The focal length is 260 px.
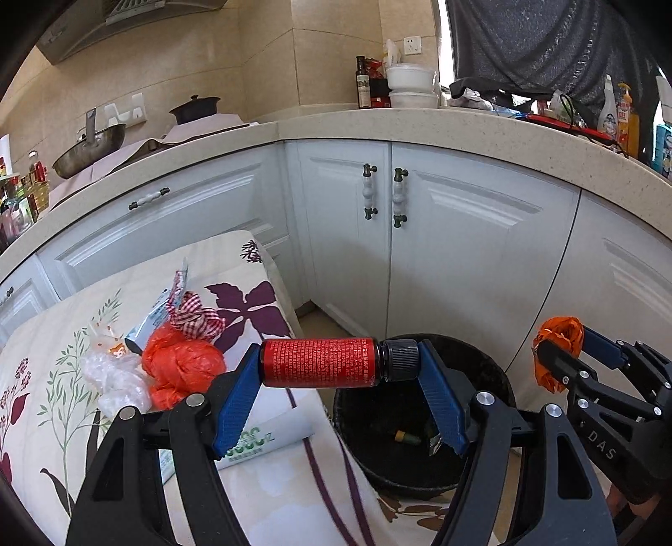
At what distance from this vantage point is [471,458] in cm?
5.4

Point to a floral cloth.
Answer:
(252,504)

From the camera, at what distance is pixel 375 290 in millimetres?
681

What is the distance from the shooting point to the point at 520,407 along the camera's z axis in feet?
1.377

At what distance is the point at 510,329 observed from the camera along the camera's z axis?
393 mm

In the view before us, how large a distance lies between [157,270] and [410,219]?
18.34 inches

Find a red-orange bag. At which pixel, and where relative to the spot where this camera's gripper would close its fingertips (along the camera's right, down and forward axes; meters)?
(181,366), offset (-0.107, 0.022, 0.014)

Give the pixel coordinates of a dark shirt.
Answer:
[546,42]

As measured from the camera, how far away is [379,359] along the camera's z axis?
106 millimetres

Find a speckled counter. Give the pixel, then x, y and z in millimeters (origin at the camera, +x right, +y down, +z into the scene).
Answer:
(420, 122), at (126, -248, 331)

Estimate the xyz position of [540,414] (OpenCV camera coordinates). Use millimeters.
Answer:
(73, 48, 62)

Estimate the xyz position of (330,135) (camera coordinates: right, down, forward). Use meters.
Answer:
(-0.020, -0.326, 0.507)

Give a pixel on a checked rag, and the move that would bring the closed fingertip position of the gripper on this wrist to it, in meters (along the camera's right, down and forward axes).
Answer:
(195, 315), offset (-0.104, -0.011, 0.035)

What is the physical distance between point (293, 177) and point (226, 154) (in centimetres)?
22.1

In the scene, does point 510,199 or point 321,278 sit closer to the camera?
point 510,199

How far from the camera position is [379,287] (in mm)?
660

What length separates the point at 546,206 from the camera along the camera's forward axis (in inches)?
10.34

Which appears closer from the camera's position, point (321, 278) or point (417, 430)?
point (417, 430)

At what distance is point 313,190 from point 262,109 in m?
0.584

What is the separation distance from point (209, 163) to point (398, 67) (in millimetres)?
680

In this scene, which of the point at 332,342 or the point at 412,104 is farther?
the point at 412,104

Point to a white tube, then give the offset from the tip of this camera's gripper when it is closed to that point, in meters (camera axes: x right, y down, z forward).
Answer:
[261,441], offset (-0.047, 0.061, -0.002)

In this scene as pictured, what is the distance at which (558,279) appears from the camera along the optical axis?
0.287 meters
